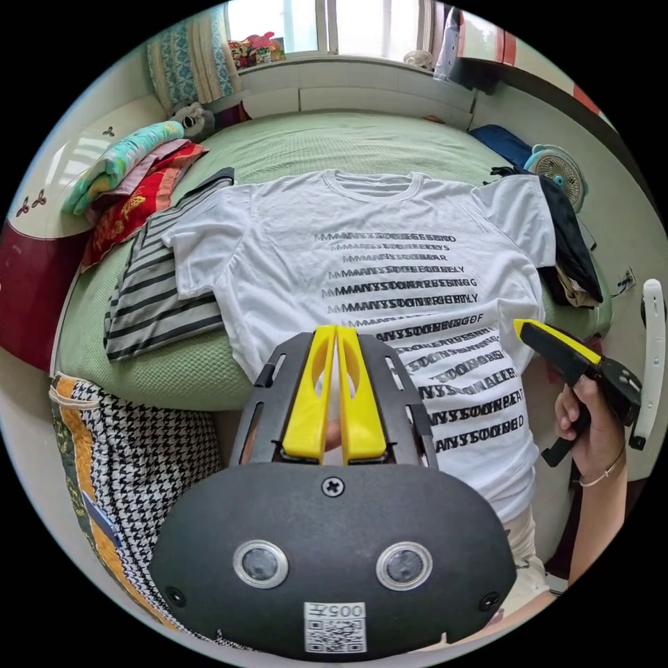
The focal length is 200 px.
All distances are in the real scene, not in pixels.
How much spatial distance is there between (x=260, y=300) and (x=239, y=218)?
169 millimetres

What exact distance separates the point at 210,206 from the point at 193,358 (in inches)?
10.86

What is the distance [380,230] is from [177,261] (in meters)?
0.347

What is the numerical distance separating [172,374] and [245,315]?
0.516 feet

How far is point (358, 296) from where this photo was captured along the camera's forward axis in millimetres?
262

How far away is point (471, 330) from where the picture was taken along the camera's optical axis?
23.9cm

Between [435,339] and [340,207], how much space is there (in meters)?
0.284

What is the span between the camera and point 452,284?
0.841 feet

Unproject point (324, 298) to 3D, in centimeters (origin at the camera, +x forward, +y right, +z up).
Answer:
(26.6, -1.6, 5.4)

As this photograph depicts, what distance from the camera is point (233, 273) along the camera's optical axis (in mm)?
257

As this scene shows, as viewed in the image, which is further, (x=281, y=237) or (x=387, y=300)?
(x=281, y=237)

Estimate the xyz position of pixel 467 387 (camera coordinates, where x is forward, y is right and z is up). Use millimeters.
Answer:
(174, 137, -53)

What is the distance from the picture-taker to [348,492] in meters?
0.045

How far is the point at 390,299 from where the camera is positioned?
257 mm

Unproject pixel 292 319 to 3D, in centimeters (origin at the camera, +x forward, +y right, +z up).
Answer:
(25.7, -5.8, 2.4)

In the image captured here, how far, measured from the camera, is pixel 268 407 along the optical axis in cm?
7.3

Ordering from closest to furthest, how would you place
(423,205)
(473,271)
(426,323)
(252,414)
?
(252,414), (426,323), (473,271), (423,205)

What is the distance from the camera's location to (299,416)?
72 millimetres

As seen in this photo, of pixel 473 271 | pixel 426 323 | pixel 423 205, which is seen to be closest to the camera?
pixel 426 323

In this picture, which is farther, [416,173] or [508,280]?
[416,173]

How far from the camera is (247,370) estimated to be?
0.786 ft

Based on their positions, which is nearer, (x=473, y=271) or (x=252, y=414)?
(x=252, y=414)

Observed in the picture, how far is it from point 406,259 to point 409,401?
0.257 metres
